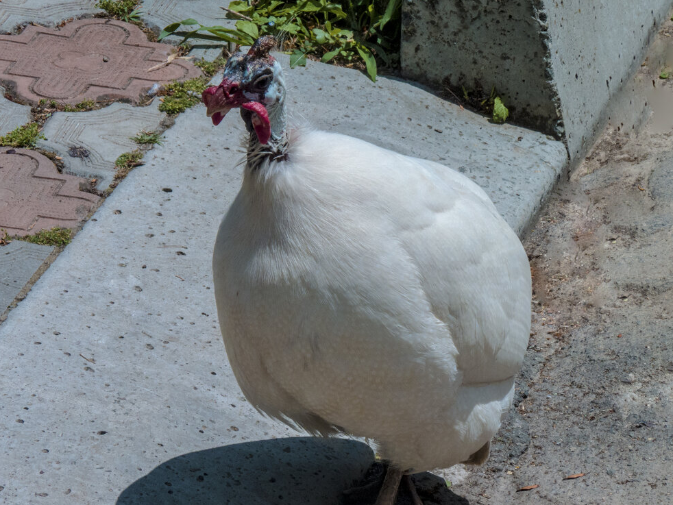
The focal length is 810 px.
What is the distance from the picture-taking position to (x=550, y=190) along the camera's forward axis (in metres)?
4.96

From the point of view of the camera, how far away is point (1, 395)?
3.00m

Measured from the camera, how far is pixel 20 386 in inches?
120

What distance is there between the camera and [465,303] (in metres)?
2.66

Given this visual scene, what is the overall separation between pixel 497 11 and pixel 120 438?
3406 millimetres

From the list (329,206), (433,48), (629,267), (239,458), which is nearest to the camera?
(329,206)

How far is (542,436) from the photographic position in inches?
147

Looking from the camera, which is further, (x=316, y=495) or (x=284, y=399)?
(x=316, y=495)

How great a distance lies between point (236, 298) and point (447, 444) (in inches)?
36.7

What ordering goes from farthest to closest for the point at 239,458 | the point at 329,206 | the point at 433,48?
the point at 433,48
the point at 239,458
the point at 329,206

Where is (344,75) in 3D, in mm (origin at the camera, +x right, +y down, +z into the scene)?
(52, -1163, 5337)

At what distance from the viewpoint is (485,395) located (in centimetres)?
292

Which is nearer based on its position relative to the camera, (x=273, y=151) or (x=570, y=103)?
(x=273, y=151)

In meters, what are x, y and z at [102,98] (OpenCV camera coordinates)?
(-1.39, -0.92, 4.85)

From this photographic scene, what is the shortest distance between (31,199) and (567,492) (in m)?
2.89

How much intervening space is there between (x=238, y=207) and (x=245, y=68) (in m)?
0.43

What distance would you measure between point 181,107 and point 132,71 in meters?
0.55

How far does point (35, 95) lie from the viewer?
4799 millimetres

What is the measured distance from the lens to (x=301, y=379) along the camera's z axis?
2.52 m

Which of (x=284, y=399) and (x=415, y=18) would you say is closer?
(x=284, y=399)

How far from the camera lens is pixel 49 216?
13.2 feet

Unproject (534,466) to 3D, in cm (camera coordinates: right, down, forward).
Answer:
(87, 94, 358)

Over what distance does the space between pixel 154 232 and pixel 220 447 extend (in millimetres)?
1295
